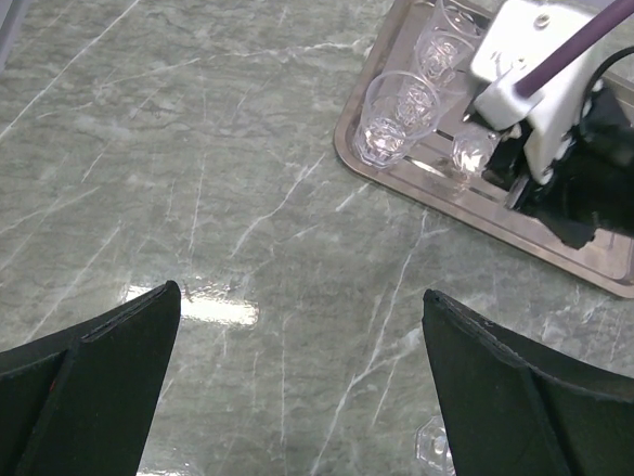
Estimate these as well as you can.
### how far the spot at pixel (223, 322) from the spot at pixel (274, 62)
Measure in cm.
Looks like 25.7 centimetres.

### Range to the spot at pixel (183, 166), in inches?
The depth is 14.7 inches.

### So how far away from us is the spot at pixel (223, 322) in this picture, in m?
It's 0.341 metres away.

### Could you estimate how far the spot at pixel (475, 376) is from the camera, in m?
0.099 metres, roughly.

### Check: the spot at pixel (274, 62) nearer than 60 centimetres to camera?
Yes

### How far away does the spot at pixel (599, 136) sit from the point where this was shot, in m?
0.219 metres.

